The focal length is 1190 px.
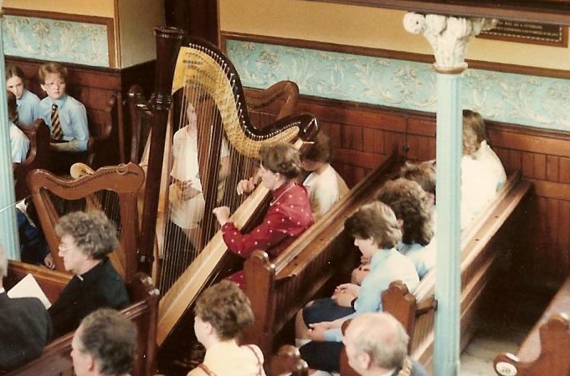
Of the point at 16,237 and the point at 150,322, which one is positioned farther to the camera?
the point at 16,237

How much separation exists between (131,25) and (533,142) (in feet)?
11.4

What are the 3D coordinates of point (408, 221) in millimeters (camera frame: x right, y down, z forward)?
(649, 174, 6277)

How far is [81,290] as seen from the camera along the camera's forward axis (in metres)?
5.62

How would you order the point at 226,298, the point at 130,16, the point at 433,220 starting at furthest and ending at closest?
the point at 130,16, the point at 433,220, the point at 226,298

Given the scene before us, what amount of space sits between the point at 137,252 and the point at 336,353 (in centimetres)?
126

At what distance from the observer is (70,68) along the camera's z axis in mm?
9676

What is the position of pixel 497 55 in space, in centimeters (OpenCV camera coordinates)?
(142, -89, 795)

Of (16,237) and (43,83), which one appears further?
(43,83)

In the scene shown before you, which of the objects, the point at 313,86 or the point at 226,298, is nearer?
the point at 226,298

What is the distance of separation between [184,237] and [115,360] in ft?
8.71

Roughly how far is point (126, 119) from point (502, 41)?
126 inches

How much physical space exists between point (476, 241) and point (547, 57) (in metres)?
1.62

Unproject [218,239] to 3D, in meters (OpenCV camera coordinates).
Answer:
(-0.39, 0.31, 7.07)

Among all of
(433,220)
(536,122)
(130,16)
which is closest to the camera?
(433,220)

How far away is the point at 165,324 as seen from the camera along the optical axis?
6.81m

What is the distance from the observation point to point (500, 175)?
24.8 feet

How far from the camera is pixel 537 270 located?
7937mm

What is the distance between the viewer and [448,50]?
5.09m

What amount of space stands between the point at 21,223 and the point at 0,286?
2.35 meters

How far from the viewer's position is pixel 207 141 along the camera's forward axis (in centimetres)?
721

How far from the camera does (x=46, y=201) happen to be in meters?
6.83

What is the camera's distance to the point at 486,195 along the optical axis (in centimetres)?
745
